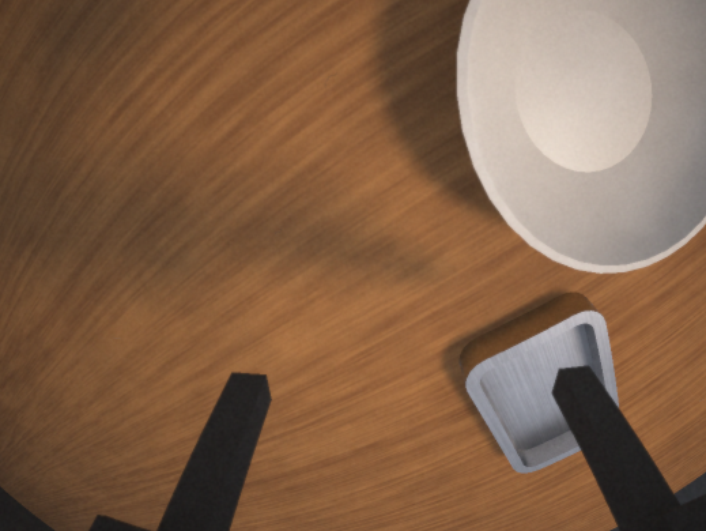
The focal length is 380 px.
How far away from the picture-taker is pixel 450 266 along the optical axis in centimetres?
15.7

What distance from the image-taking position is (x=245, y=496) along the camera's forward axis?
248 millimetres

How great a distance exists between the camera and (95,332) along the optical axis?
0.18 meters

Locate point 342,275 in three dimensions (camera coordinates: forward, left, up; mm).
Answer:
(161, 5, -4)

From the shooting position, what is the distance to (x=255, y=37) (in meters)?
0.12

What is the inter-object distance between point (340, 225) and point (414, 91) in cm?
5.9

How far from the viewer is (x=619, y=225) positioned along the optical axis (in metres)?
0.12

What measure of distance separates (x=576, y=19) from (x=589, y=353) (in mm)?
161

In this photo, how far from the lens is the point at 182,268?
0.16m

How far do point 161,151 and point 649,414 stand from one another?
1.099 ft

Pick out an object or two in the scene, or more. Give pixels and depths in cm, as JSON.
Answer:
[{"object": "bowl", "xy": [601, 94], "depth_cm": 11.7}, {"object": "tray", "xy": [535, 376], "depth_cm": 18.0}]

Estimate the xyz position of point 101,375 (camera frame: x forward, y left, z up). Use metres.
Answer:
(0.200, 0.160, -0.069)

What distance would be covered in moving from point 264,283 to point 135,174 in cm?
7.5

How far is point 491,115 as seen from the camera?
115 millimetres

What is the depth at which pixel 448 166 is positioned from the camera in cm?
13.9
